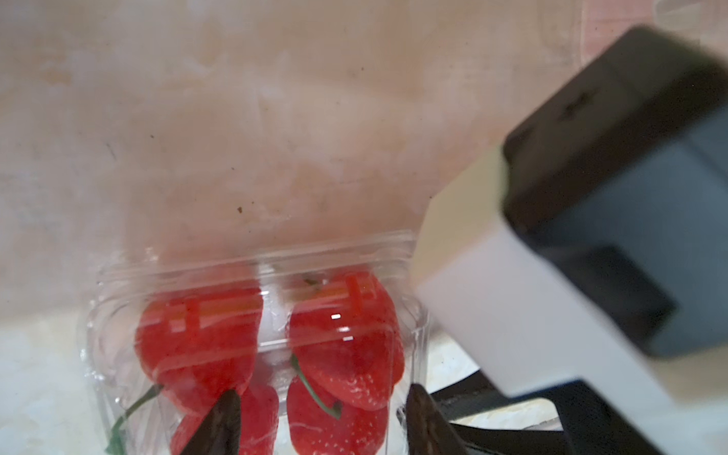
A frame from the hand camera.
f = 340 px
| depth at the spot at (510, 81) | 5.5in |
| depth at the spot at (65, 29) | 3.1in |
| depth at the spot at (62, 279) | 3.9in |
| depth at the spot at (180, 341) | 3.9in |
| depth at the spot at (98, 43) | 3.3in |
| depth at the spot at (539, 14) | 5.3in |
